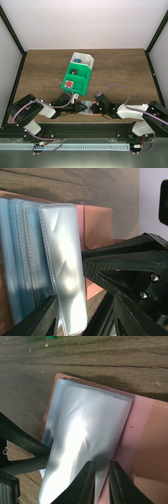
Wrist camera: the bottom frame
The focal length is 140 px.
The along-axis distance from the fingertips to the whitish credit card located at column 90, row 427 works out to 1.2 cm.
